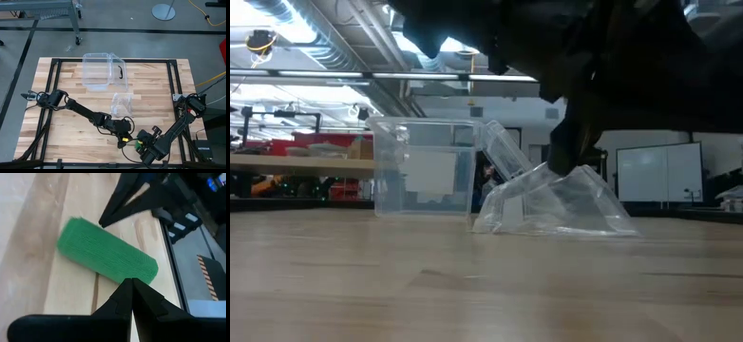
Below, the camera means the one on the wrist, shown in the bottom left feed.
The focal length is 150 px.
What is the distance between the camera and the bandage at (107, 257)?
160 mm
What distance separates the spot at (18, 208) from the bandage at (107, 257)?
122 mm
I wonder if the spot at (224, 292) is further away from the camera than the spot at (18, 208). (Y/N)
Y
